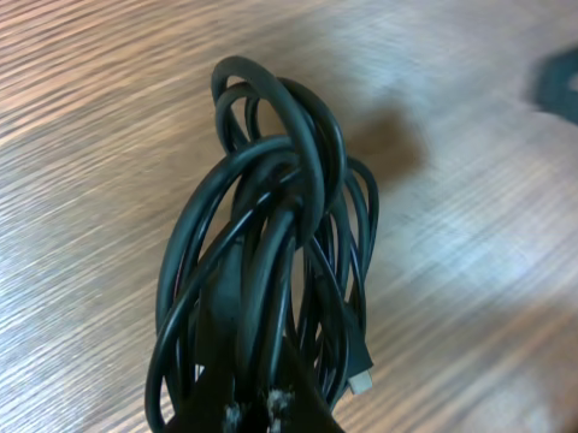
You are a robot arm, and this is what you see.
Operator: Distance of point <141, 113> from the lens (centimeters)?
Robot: Approximately 16.2cm
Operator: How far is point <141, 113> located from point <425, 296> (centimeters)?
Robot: Approximately 18.2cm
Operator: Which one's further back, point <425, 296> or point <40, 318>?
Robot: Point <425, 296>
